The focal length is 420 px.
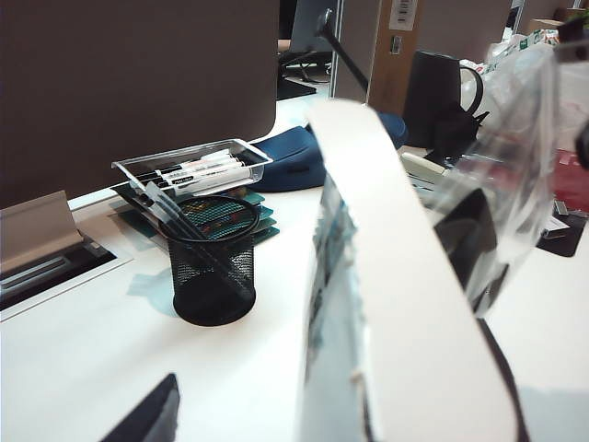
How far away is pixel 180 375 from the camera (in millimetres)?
354

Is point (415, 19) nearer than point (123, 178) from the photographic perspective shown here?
No

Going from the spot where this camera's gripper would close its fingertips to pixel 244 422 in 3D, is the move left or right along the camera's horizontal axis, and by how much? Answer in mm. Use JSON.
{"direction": "left", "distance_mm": 35}

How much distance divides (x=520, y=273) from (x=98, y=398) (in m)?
0.460

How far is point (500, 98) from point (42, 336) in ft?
2.663

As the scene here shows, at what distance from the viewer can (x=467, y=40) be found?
1396 millimetres

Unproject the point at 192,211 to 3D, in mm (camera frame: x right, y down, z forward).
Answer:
(-131, -13, 500)

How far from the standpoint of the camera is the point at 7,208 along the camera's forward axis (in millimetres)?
466

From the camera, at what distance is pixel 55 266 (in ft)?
1.540

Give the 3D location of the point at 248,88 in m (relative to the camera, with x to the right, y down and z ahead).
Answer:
(-0.092, -0.231, 0.724)

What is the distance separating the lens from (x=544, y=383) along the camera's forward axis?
36.4cm

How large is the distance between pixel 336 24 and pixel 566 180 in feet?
1.749

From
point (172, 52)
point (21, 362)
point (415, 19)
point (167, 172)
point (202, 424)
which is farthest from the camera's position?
point (415, 19)

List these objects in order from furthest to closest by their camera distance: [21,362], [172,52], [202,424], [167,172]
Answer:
1. [172,52]
2. [167,172]
3. [21,362]
4. [202,424]

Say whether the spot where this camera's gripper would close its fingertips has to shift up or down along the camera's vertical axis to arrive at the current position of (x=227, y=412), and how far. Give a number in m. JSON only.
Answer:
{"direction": "down", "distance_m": 0.110}

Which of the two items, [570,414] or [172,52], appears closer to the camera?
[570,414]

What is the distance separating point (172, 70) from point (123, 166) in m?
0.175

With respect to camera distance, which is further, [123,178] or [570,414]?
[123,178]

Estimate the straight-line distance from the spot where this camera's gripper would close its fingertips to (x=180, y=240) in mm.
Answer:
279

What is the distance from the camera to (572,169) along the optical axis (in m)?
0.750

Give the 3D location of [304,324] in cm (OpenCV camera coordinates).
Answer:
(0.2, 10.1, 41.0)

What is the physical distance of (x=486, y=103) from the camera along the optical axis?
85.6 centimetres

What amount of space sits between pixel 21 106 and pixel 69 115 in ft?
0.174

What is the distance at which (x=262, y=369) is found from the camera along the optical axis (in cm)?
36.3

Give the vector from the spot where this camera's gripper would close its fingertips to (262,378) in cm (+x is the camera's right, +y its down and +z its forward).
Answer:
(-2.4, 9.5, 25.9)

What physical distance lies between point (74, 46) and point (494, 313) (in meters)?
0.554

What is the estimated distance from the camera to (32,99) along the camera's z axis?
1.546 ft
